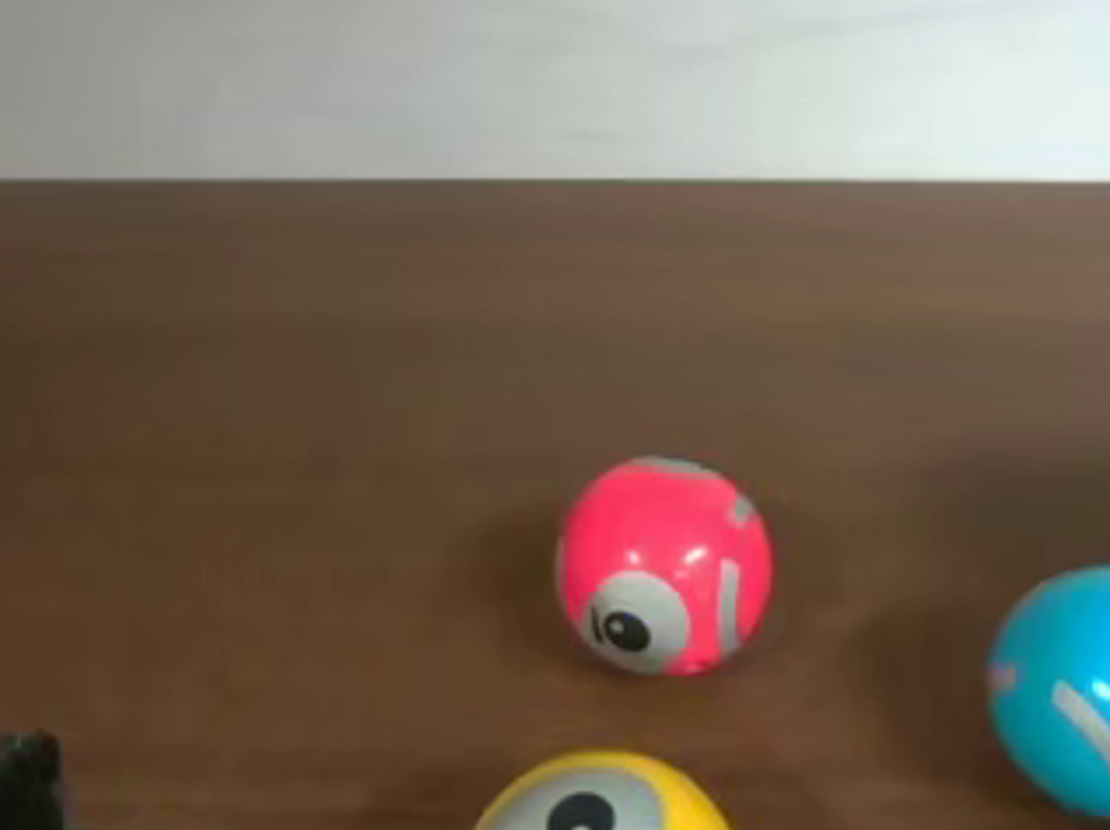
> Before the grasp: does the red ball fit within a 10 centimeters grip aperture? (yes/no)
Yes.
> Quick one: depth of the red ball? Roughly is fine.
29 centimeters, roughly.
